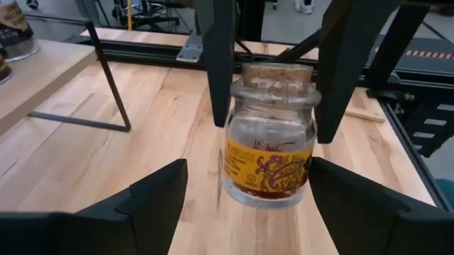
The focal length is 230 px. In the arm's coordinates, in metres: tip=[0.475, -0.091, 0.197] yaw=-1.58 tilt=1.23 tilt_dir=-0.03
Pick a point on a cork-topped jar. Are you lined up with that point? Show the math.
Cork-topped jar: pixel (270, 128)
Going straight down, the gripper lands at: (250, 169)
Error right in the image ≈ 0.004 m
Error up in the image ≈ -0.004 m
Image right, in the arm's axes = (cos(yaw), sin(yaw)) = (cos(-1.58), sin(-1.58)) = (-0.009, -1.000)
Image up, in the arm's axes = (-sin(yaw), cos(yaw)) = (1.000, -0.009)
Move = error right * image right + error up * image up = 0.004 * (-0.009, -1.000) + (-0.004) * (1.000, -0.009) = (-0.004, -0.004) m
Goal = tip + move = (0.475, -0.091) + (-0.004, -0.004) = (0.471, -0.095) m
Length of the move = sqrt((-0.004)^2 + (-0.004)^2) = 0.006 m
Lined up (within 0.02 m)? 0.006 < 0.02, so yes
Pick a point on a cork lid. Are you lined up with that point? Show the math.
Cork lid: pixel (273, 77)
Going straight down, the gripper lands at: (250, 169)
Error right in the image ≈ 0.004 m
Error up in the image ≈ 0.007 m
Image right, in the arm's axes = (cos(yaw), sin(yaw)) = (cos(-1.58), sin(-1.58)) = (-0.009, -1.000)
Image up, in the arm's axes = (-sin(yaw), cos(yaw)) = (1.000, -0.009)
Move = error right * image right + error up * image up = 0.004 * (-0.009, -1.000) + 0.007 * (1.000, -0.009) = (0.007, -0.004) m
Goal = tip + move = (0.475, -0.091) + (0.007, -0.004) = (0.482, -0.095) m
Length of the move = sqrt(0.007^2 + (-0.004)^2) = 0.008 m
Lined up (within 0.02 m)? 0.008 < 0.02, so yes
